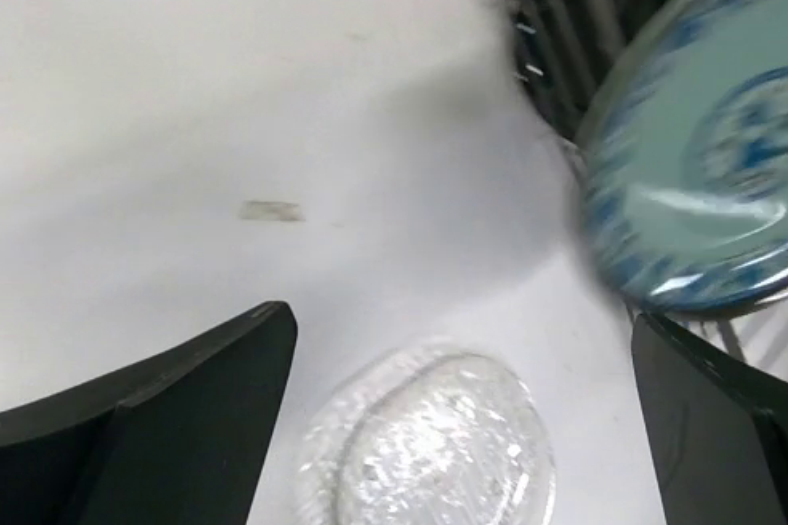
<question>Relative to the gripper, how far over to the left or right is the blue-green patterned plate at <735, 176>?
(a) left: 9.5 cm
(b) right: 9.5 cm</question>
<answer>b</answer>
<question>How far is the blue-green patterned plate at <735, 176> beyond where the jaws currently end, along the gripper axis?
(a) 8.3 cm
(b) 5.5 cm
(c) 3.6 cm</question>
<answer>a</answer>
